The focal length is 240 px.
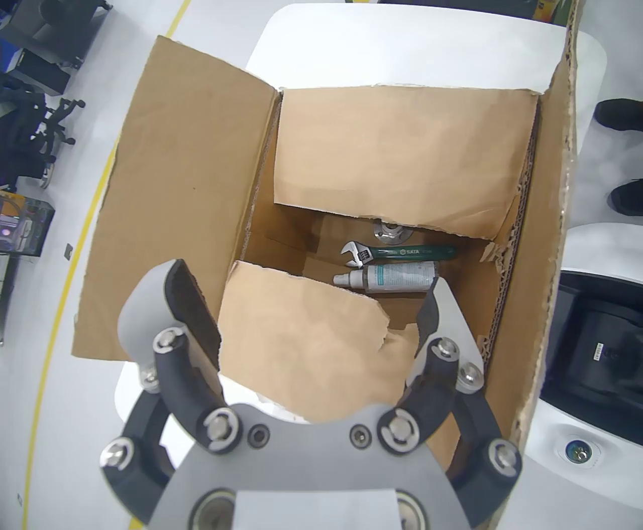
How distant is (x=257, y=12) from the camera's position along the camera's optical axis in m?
1.340

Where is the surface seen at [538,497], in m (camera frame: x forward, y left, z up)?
(0.536, -0.593, -0.607)

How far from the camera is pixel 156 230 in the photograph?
8.60 inches

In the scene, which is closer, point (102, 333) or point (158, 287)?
point (158, 287)

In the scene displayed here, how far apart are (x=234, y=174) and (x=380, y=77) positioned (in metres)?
0.318

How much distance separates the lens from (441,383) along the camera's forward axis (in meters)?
0.073

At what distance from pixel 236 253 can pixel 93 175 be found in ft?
7.496

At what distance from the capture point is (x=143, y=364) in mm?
79

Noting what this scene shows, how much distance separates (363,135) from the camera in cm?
22.4

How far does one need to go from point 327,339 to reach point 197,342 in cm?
13.6

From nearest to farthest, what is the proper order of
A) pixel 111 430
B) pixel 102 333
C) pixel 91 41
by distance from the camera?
pixel 102 333 < pixel 111 430 < pixel 91 41

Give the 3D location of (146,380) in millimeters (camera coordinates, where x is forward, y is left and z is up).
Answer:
(75, 54, -37)

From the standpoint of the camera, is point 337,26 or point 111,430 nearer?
point 337,26

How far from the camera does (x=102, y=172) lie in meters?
1.694

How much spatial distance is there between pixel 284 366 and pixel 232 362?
0.060 m

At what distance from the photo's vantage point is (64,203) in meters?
1.852

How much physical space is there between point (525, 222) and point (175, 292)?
0.699ft

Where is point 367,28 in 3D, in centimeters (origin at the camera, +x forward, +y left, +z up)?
(39.6, -9.6, 42.0)

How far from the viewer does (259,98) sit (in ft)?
0.816

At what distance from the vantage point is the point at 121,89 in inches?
68.76

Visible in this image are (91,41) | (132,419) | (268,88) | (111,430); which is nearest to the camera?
(132,419)

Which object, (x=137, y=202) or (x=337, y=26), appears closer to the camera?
(x=137, y=202)

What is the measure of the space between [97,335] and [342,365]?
8.67 inches
